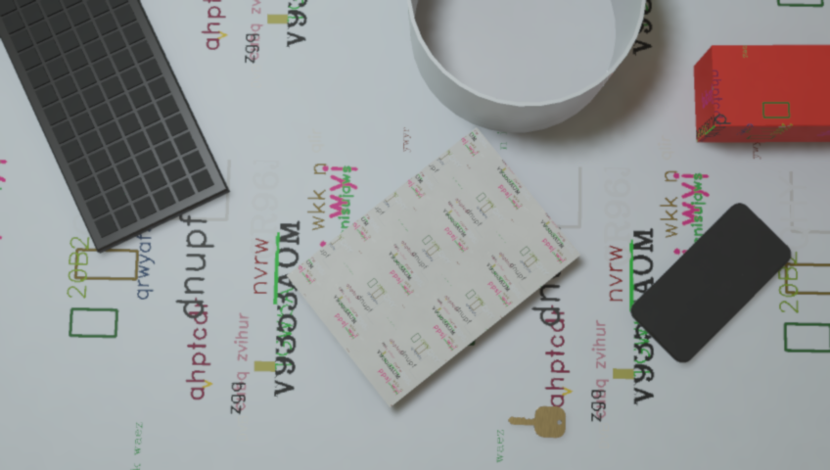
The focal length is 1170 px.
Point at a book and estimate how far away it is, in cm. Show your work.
Position in the image: (433, 266)
Edges: (338, 341), (527, 190)
Apparent size = sqrt((527 - 338)^2 + (341 - 190)^2) = 242 px
Actual size: about 21.5 cm
Distance from the camera = focal length * actual size / apparent size = 1170 * 21.5 / 242 = 103.9 cm
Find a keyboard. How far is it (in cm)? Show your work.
Position in the image: (111, 114)
Edges: (42, 130), (171, 69)
Apparent size = sqrt((171 - 42)^2 + (130 - 69)^2) = 143 px
Actual size: about 12.9 cm
Distance from the camera = focal length * actual size / apparent size = 1170 * 12.9 / 143 = 105.5 cm
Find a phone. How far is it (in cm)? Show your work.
Position in the image: (711, 283)
Edges: (654, 339), (767, 226)
Apparent size = sqrt((767 - 654)^2 + (339 - 226)^2) = 160 px
Actual size: about 14.6 cm
Distance from the camera = focal length * actual size / apparent size = 1170 * 14.6 / 160 = 106.8 cm
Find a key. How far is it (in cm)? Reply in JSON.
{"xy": [544, 421], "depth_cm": 104.0}
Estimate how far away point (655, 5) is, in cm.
109.3
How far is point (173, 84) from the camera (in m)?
1.07
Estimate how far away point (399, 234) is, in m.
1.04
